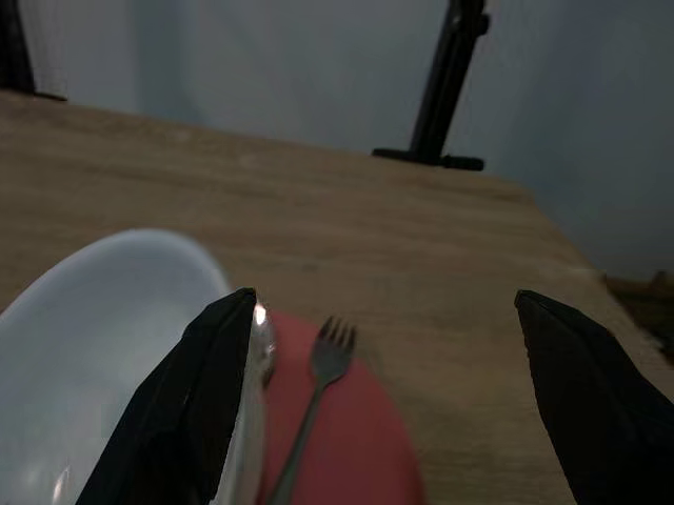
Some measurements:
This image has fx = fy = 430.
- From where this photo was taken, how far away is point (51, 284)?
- approximately 0.163 m
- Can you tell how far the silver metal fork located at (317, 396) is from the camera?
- approximately 0.214 m
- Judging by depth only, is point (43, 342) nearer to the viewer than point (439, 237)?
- yes
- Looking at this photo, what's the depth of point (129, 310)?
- approximately 0.173 m
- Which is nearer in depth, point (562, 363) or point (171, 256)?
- point (562, 363)
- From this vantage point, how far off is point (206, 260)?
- approximately 0.164 m
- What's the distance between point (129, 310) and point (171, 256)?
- approximately 0.030 m
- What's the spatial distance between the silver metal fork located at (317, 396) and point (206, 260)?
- approximately 0.095 m
